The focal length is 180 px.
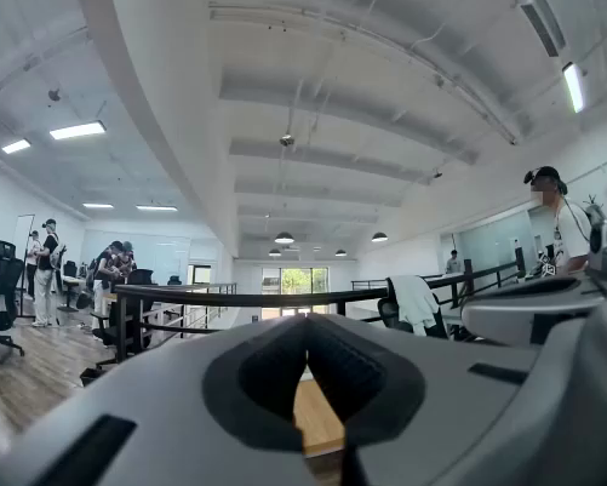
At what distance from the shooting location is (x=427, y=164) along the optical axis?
3799 mm

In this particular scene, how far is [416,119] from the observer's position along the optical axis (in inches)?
99.59

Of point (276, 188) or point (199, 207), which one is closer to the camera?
point (199, 207)

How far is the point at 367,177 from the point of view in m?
4.472

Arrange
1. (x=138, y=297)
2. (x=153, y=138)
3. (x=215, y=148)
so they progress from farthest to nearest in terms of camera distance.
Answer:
(x=215, y=148) > (x=153, y=138) > (x=138, y=297)

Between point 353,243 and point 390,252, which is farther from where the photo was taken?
point 353,243

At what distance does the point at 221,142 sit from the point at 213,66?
4.366 feet

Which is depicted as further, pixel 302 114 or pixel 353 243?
pixel 353 243

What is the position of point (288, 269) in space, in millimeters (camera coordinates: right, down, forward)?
(-496, 921, 6256)

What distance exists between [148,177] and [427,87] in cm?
609.8

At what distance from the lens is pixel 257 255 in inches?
248.28

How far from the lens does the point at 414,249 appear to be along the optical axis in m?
5.316

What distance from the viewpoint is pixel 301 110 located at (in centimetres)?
237.0

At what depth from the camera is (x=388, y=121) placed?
2.622m

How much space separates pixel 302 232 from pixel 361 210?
86.80 inches

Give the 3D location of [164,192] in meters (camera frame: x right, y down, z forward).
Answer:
(-3.759, -1.294, 4.088)

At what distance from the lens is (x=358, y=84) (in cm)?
199.6

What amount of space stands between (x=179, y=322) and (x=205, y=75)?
9.933ft

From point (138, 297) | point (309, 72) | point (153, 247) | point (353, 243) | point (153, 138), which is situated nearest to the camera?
point (138, 297)

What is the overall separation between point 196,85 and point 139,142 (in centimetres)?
226.9

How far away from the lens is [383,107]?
7.771ft

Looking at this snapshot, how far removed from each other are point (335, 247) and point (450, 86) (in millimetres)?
5660

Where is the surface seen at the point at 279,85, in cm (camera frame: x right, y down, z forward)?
(-35.0, -224.6, 205.3)
